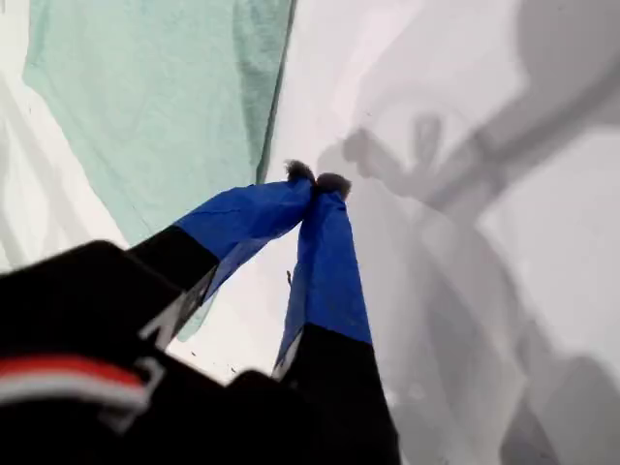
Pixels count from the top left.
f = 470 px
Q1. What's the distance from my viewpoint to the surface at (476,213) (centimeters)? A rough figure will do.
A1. 15 cm

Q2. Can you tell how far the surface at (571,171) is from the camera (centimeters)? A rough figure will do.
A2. 12 cm

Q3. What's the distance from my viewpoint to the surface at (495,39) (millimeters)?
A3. 131 mm

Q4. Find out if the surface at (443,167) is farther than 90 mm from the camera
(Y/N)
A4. Y

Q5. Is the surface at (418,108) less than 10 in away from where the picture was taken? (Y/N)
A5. Y

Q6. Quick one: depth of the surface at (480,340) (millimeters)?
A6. 156 mm

